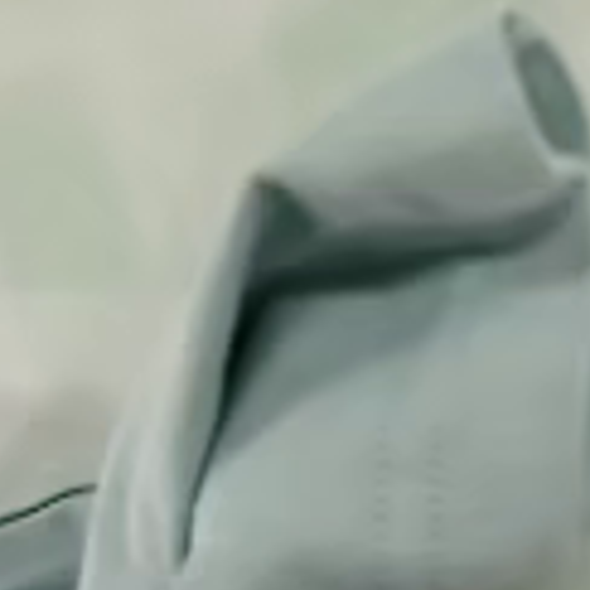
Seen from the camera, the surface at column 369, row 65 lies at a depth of 17.0 centimetres.
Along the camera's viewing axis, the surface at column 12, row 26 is 21.3 centimetres out.
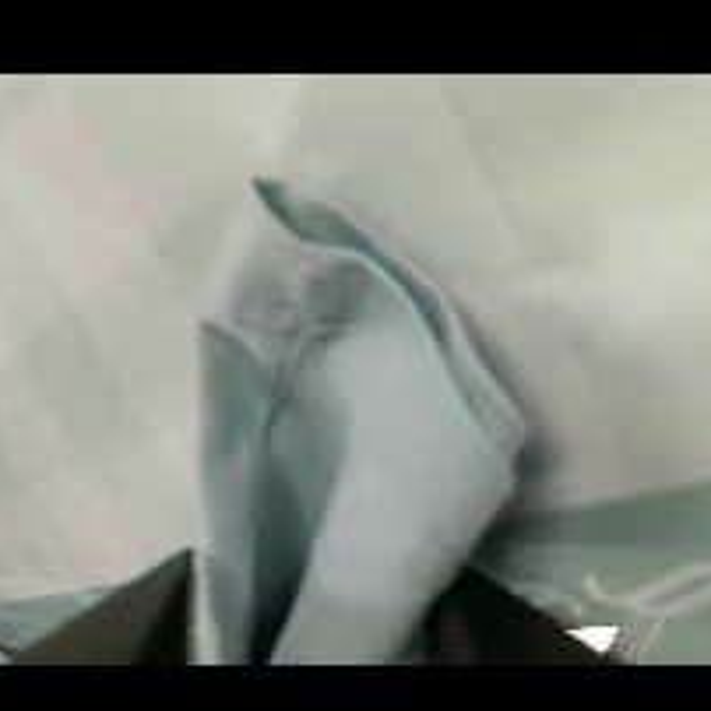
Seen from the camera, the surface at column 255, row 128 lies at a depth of 15.2 centimetres.
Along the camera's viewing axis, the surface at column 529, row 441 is 14.9 centimetres out.
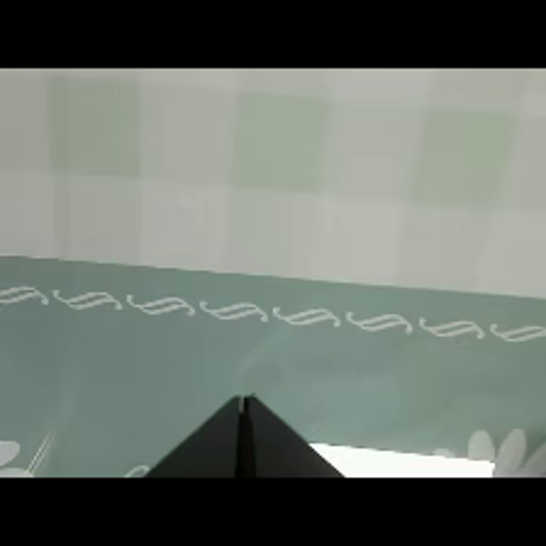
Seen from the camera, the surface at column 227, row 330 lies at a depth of 28.6 centimetres.
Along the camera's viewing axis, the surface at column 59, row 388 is 29.7 centimetres out.
